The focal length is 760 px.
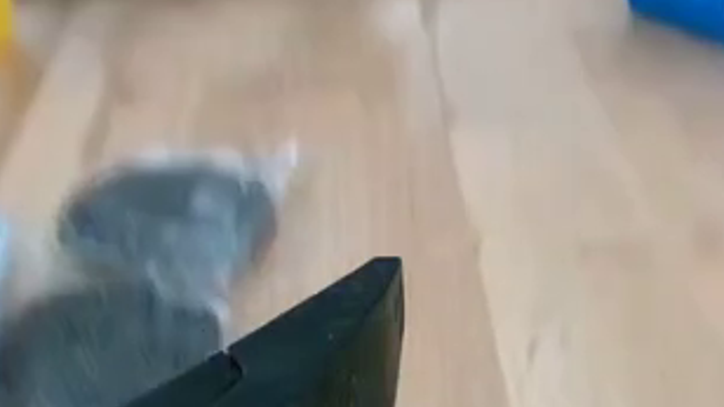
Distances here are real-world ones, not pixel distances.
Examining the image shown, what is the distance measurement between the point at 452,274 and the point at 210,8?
29.6 centimetres

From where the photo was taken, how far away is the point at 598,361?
1.007 feet

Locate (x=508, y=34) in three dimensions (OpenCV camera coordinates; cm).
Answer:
(9.9, -11.4, 49.9)

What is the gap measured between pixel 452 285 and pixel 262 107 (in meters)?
0.174

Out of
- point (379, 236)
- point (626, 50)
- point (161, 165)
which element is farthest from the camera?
point (626, 50)

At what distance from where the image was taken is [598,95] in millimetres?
441

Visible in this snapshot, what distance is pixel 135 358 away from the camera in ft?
1.059

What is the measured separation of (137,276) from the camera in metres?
0.352

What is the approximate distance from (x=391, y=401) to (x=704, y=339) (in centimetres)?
25.3

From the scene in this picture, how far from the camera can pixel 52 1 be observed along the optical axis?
56.5 cm

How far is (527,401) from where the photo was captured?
29.7cm

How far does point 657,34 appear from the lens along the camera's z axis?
1.600 feet

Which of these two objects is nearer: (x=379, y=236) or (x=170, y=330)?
(x=170, y=330)

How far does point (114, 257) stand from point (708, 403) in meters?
0.261

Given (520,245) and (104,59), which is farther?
(104,59)

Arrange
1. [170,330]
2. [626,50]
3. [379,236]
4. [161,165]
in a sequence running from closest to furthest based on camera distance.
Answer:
1. [170,330]
2. [379,236]
3. [161,165]
4. [626,50]

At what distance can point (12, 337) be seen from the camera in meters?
0.336

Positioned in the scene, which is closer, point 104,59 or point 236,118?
point 236,118

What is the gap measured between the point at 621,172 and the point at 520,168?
55mm

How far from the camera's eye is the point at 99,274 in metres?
0.361

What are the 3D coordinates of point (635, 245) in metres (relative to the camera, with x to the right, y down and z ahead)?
(0.132, 0.021, 0.351)

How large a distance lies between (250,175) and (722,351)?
0.244 meters

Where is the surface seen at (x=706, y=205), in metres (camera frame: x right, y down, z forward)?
(0.176, 0.002, 0.365)
